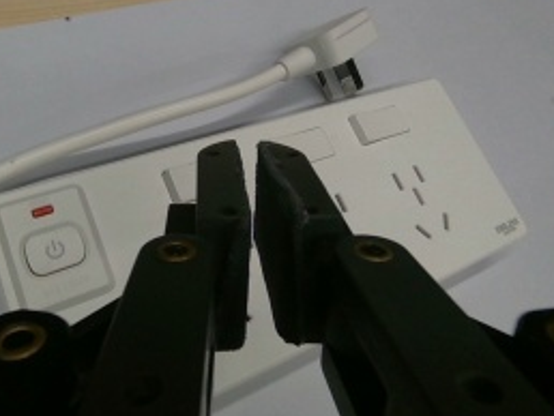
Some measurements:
In this photo, the way the strip must go, left or right, to reach the power button is left.
Horizontal move in the image needed to bring the power button to the plug: right.
The power button is the target; the vertical direction the plug needs to travel in the image is down.
Sliding the strip over to the power button would move it in the image in this vertical direction: down.
